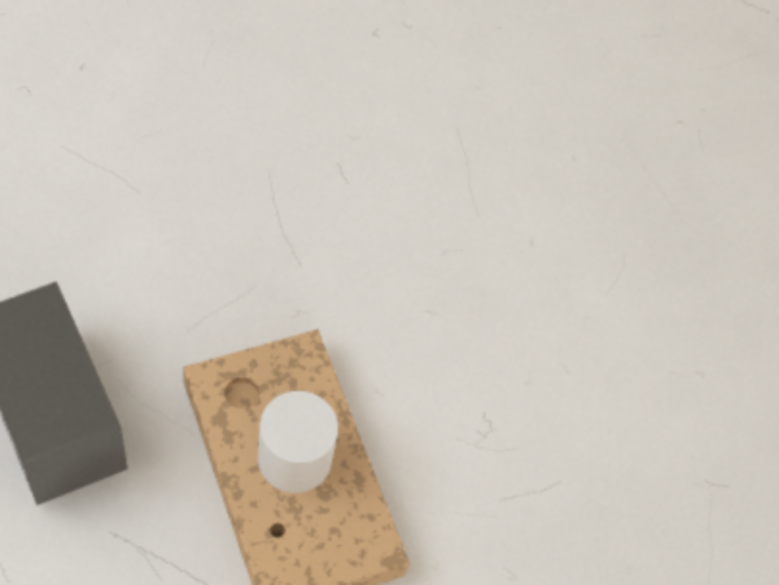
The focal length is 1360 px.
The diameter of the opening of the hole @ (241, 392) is 1.2cm.
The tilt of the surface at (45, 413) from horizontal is 0°.
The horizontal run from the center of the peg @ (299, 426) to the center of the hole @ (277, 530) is 2.5cm.
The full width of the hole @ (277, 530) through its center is 0.5cm.
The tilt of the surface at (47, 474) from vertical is 0°.
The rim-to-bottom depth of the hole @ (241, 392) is 0.4cm.
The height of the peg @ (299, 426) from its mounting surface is 2.6cm.
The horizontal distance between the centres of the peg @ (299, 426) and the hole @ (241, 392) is 2.9cm.
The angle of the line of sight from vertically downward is 30°.
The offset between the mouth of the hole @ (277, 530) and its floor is 0.9cm.
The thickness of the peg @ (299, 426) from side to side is 2.4cm.
